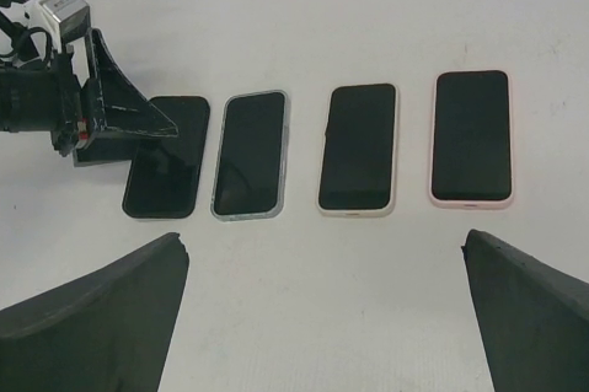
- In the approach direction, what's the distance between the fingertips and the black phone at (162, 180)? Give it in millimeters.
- Looking down the gripper's axis, the fingertips are behind the black phone at (162, 180) by 255 mm.
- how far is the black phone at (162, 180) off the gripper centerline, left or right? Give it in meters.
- The side offset from the fingertips to the black phone at (162, 180) works out to 0.181 m to the left.
